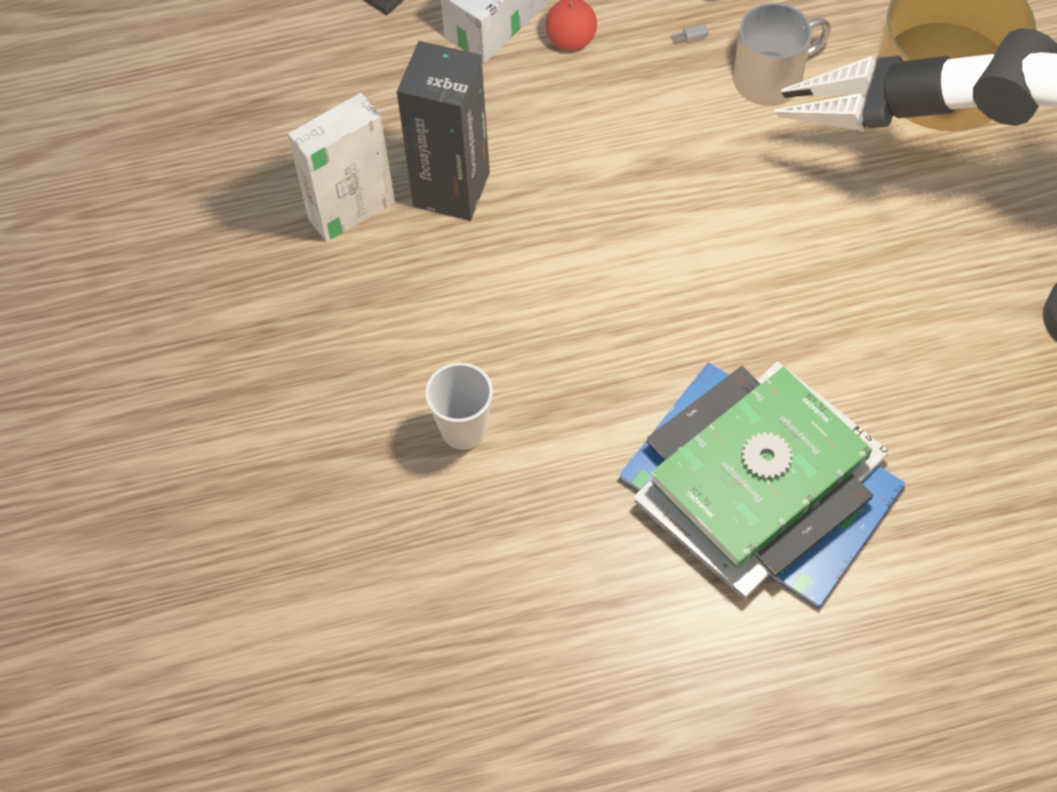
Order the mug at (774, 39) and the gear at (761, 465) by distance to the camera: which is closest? the gear
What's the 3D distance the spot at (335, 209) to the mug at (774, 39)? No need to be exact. ~0.6 m
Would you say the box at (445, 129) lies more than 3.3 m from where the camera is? no
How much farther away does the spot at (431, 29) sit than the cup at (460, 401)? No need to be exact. ~0.3 m
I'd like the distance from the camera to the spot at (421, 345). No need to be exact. ~1.8 m
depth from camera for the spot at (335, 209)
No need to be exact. ~1.8 m
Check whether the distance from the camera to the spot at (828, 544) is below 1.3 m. no
